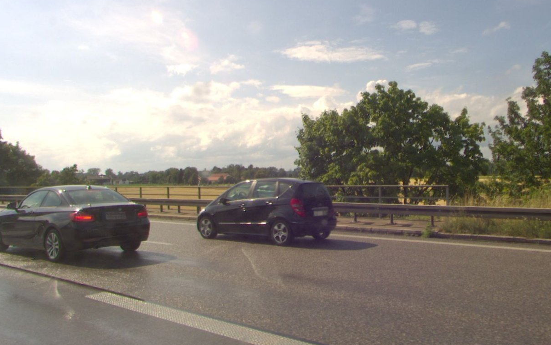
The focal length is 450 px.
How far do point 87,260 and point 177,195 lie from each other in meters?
13.5

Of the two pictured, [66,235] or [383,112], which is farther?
[383,112]

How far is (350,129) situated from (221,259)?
1398cm

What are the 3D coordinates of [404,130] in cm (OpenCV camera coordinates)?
(749, -229, 2523)

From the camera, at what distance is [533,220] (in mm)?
10871

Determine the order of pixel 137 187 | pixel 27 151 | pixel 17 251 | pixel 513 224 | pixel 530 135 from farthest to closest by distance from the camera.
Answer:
pixel 27 151 → pixel 137 187 → pixel 530 135 → pixel 513 224 → pixel 17 251

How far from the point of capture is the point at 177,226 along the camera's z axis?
51.6ft

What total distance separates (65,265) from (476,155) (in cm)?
2043

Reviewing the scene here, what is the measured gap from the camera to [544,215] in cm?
1076

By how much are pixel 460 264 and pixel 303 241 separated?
352 cm

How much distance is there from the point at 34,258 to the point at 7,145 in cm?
5126

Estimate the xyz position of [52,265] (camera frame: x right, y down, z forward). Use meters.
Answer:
(-4.06, 1.64, 8.49)

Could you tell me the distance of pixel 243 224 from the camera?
36.7ft

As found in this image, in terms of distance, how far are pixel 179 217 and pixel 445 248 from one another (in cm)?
1249

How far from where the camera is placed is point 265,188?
1095 centimetres

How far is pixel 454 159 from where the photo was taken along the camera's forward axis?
72.6 ft

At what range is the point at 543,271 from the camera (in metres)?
7.03

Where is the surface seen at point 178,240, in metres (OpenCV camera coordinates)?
(-2.49, 1.69, 11.81)

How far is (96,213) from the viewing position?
8637 mm

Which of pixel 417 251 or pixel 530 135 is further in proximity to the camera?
pixel 530 135

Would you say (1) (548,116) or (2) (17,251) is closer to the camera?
(2) (17,251)

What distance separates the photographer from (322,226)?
9.94 metres

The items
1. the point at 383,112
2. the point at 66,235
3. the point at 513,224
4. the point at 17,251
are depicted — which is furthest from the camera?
the point at 383,112
